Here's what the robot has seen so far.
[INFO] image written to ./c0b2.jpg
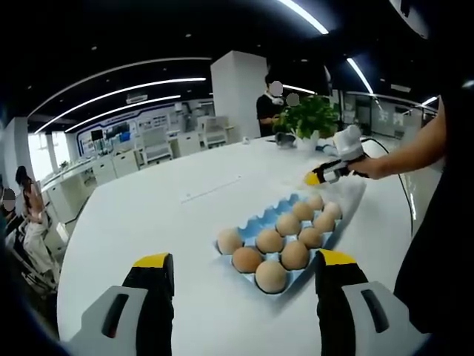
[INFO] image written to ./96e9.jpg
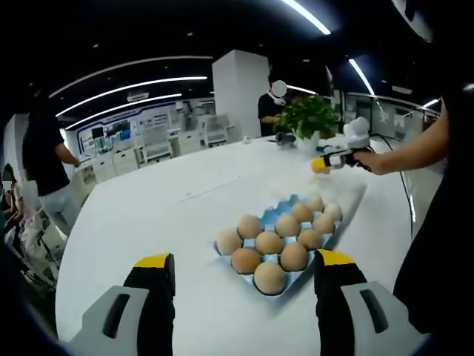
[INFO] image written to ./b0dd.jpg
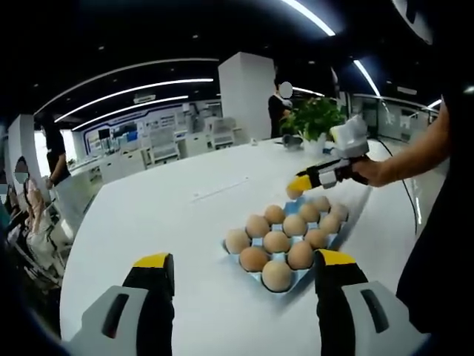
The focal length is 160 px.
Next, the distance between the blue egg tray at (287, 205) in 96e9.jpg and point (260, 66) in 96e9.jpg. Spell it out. three thousand eight hundred seventy-one millimetres
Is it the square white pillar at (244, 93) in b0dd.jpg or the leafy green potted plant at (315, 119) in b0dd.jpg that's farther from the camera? the square white pillar
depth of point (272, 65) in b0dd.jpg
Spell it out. three thousand one hundred thirteen millimetres
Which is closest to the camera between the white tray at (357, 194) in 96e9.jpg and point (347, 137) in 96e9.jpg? point (347, 137) in 96e9.jpg
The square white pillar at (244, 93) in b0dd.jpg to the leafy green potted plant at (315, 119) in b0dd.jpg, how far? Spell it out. two thousand six hundred ninety-nine millimetres
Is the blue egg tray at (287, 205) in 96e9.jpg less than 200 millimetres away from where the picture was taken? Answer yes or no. no
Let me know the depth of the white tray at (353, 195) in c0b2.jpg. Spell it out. three hundred eighty millimetres
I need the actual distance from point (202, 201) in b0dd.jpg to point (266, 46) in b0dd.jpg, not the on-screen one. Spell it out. three thousand eight hundred seventy-eight millimetres
